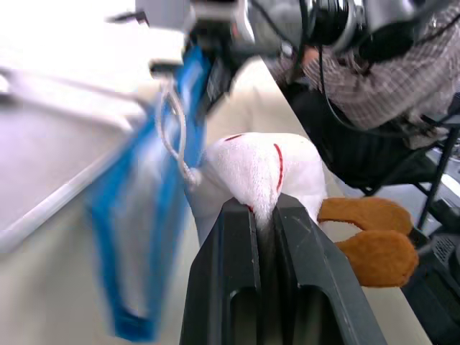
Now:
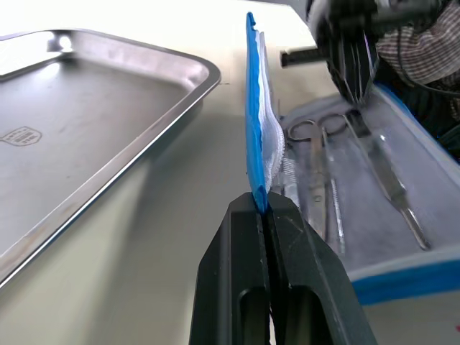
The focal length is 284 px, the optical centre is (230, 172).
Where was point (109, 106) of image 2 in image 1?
[34, 152]
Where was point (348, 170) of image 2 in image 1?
hidden
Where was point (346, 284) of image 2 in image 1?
on the gripper
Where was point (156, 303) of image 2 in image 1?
out of view
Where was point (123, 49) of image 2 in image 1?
[61, 91]
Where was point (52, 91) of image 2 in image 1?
out of view
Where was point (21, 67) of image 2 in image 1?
out of view
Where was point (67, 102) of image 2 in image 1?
out of view
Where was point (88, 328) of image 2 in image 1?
out of view
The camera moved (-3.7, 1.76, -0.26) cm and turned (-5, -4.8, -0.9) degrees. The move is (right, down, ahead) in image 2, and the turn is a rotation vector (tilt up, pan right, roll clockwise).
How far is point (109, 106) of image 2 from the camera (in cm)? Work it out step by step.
In image 1: (34, 152)
Lens distortion: small
Without the rotation = (34, 152) rotated by (5, 4.8, 0.9) degrees = (66, 126)
Parallax in x = 66 − 109 = -43 px
Pixels from centre = 66 − 230 = -164 px
Depth = (focal length × move right − pixels from centre × move ahead) / parallax = (284 × (-3.7) − (-164) × (-0.26)) / (-43) = (-1050.8 − 42.64) / (-43) = -1093.44 / (-43) = 25.4 cm
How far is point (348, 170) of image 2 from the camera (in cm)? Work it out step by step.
In image 1: hidden, so can't triangulate
Depth ≈ 16.9 cm
